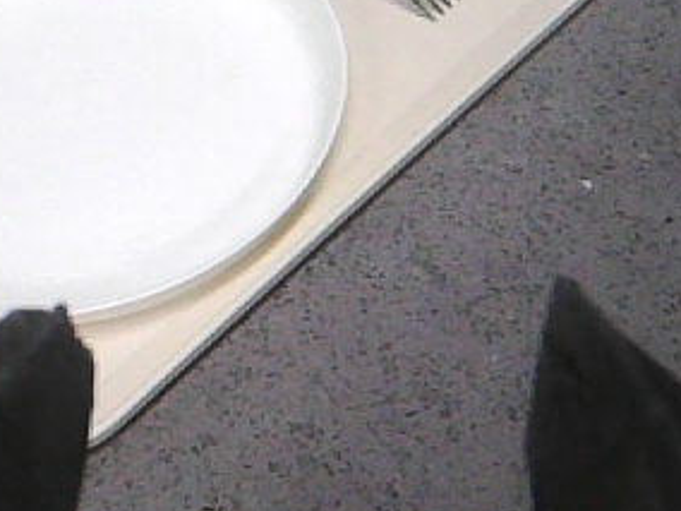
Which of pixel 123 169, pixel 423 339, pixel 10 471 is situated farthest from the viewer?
pixel 123 169

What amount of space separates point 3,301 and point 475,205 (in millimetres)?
149

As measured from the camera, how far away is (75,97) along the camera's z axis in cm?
40.0

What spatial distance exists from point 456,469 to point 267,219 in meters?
0.093

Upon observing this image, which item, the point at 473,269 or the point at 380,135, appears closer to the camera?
the point at 473,269

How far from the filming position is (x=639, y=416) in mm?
99

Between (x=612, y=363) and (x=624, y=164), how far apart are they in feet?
0.950

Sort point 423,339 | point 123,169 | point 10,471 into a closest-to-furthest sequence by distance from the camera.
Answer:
point 10,471
point 423,339
point 123,169

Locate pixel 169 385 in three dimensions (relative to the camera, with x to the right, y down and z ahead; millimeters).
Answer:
(-50, 37, 346)

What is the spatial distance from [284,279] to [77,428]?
0.245 meters

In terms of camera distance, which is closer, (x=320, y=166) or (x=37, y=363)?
(x=37, y=363)

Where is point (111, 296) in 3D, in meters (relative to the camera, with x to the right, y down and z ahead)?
(-0.068, 0.012, 0.353)

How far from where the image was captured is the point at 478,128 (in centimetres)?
39.5

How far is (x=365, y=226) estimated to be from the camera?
374 mm

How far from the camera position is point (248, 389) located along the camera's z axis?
13.55 inches

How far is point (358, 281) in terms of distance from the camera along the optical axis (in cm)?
36.3

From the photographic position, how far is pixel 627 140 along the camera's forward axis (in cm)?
39.1

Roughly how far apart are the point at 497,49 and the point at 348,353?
13.0cm

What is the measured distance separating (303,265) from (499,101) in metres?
0.093

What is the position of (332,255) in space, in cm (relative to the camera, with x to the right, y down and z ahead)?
(-0.3, 0.0, 36.8)

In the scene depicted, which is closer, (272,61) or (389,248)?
(389,248)

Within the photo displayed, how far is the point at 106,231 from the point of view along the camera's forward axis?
36.8 centimetres

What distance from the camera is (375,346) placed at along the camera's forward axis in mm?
351
